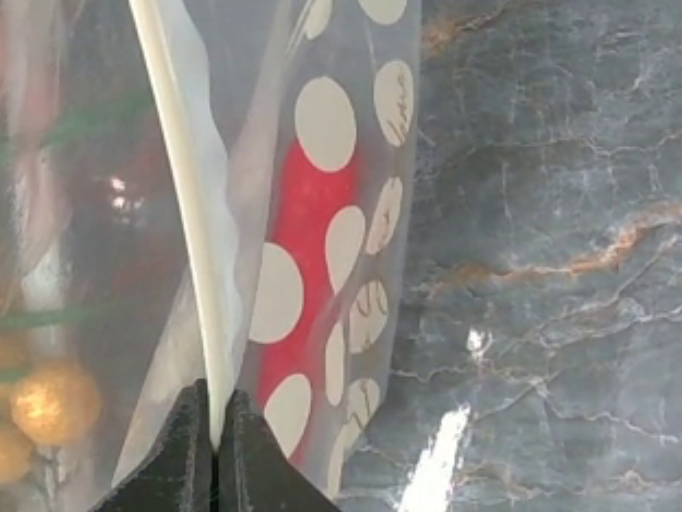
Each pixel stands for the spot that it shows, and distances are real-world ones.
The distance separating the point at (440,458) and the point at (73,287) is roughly 23 cm.
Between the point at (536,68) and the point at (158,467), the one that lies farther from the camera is the point at (536,68).
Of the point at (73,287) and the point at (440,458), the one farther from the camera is the point at (440,458).
